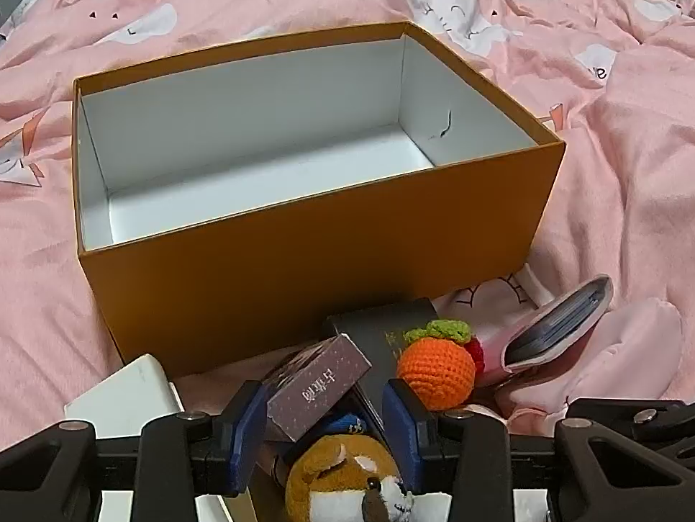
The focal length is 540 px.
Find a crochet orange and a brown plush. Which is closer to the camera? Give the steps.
Crochet orange: pixel (435, 367), depth ≈ 27.5 cm
Brown plush: pixel (343, 487), depth ≈ 23.2 cm
Compare the depths: 23.2 < 27.5
Answer: brown plush
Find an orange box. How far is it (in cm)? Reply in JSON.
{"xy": [259, 188], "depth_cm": 45.8}
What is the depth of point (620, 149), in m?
0.36
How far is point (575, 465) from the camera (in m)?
0.08
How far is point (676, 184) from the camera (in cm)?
31.3
